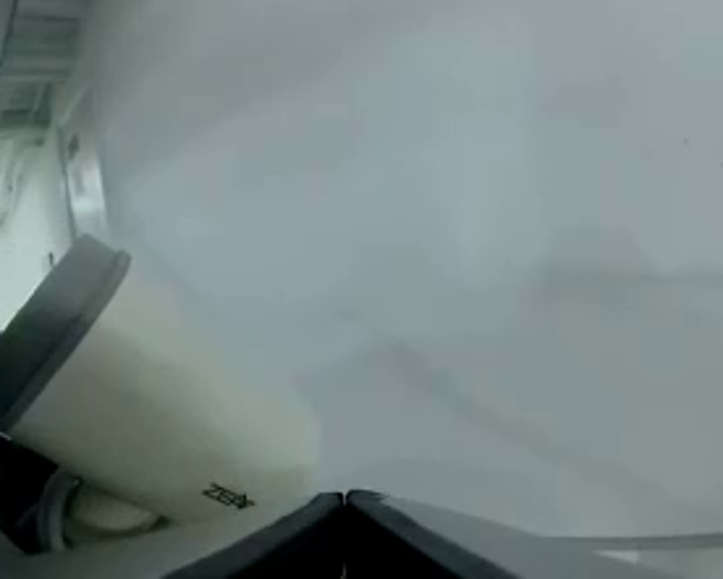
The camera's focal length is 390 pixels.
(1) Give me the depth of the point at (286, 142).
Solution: Looking through the camera, the point at (286, 142) is about 108.9 centimetres away.
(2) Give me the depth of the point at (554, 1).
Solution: Looking through the camera, the point at (554, 1) is about 59.5 centimetres away.
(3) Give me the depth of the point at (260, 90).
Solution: Looking through the camera, the point at (260, 90) is about 112.0 centimetres away.
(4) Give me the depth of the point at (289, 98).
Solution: Looking through the camera, the point at (289, 98) is about 105.0 centimetres away.
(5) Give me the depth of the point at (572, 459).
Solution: Looking through the camera, the point at (572, 459) is about 72.6 centimetres away.
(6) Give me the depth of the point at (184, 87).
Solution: Looking through the camera, the point at (184, 87) is about 139.9 centimetres away.
